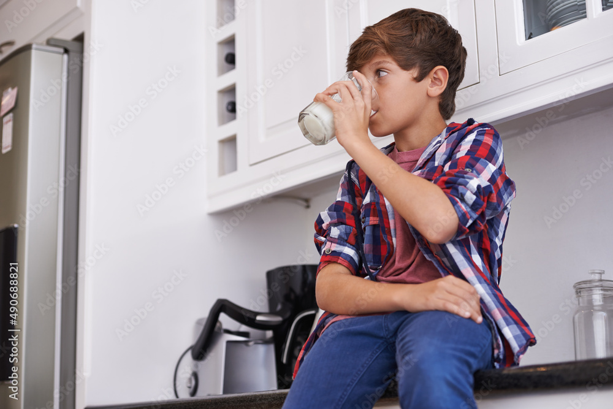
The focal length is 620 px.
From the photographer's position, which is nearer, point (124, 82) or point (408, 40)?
point (408, 40)

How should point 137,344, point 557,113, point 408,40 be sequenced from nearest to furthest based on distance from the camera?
1. point 408,40
2. point 557,113
3. point 137,344

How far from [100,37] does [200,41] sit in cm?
32

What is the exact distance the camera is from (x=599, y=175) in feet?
4.26

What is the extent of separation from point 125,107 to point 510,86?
102 cm

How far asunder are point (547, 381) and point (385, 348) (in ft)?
0.73

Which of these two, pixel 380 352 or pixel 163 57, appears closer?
pixel 380 352

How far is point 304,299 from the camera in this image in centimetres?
172

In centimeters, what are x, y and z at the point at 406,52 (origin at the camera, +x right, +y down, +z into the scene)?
(17, -26, 104)

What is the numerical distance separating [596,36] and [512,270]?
0.58 metres

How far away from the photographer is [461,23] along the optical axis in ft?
4.11

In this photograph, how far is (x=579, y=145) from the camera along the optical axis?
52.5 inches

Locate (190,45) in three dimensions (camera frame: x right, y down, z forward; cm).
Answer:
(-35, -48, 186)

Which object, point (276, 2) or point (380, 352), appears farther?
point (276, 2)

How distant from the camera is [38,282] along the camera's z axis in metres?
1.54

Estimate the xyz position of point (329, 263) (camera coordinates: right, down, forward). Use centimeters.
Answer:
(4, 10, 101)

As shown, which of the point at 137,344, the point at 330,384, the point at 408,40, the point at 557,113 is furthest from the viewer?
the point at 137,344

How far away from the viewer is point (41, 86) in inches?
64.4

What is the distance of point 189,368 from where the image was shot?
1.67 metres

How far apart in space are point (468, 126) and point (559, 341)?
610mm

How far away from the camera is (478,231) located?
34.0 inches

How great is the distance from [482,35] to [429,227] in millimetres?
567

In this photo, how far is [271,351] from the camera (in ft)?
5.29
